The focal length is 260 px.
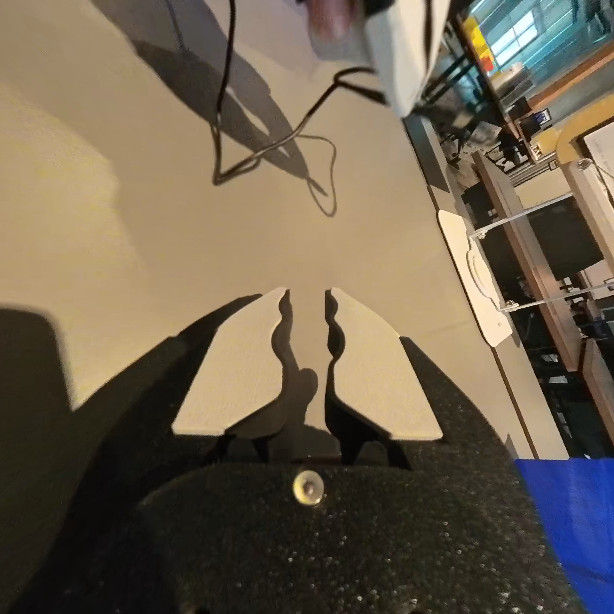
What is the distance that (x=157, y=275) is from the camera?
12.6 centimetres

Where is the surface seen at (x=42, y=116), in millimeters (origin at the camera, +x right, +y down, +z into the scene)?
(-119, -86, 116)

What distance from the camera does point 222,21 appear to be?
0.215 meters

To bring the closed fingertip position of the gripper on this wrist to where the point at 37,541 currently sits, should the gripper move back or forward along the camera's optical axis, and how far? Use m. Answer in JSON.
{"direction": "back", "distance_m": 0.062}

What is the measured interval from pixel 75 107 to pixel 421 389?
0.640ft

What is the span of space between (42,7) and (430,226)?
402 mm

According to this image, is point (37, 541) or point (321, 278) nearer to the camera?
point (37, 541)

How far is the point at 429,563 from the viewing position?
4.0 centimetres

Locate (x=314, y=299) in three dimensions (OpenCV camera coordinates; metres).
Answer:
(0.005, -0.005, 0.187)

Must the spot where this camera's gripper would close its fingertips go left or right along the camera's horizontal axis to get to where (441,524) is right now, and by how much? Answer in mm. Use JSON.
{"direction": "right", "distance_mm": 23}

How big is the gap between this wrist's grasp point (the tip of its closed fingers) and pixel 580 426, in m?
1.837

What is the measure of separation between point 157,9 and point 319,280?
0.215 meters

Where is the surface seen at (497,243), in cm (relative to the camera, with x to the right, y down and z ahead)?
(115.5, -38.3, 156.3)

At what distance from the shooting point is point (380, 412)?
0.066 meters

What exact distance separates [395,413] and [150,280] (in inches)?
4.73

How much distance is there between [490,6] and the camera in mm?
4657

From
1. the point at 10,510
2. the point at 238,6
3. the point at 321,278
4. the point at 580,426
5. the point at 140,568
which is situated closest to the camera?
the point at 140,568

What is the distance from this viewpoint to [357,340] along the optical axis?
8.9cm

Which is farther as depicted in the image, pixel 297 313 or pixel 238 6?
pixel 238 6

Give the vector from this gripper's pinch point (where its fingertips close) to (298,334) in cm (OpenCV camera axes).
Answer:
(-0.5, 2.8, 2.7)

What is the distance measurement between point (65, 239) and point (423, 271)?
321 millimetres

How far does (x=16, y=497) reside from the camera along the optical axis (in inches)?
3.19

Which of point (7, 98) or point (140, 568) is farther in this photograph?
point (7, 98)

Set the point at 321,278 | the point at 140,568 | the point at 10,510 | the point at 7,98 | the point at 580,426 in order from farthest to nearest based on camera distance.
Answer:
the point at 580,426, the point at 321,278, the point at 7,98, the point at 10,510, the point at 140,568

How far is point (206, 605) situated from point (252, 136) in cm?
23.7

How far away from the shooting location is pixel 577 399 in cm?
126.5

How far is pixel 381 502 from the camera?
0.153ft
